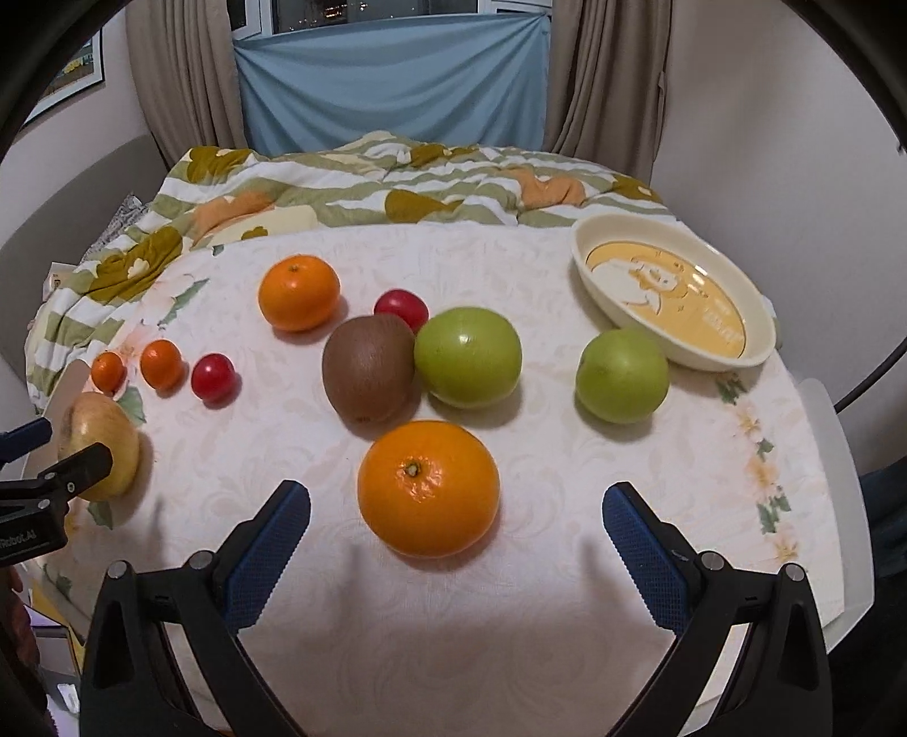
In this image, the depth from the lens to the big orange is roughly 12.0 centimetres.
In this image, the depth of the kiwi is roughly 16.4 centimetres.
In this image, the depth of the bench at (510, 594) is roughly 13.4 centimetres.
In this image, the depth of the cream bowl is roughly 25.3 centimetres.
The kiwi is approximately 4.9 centimetres in width.
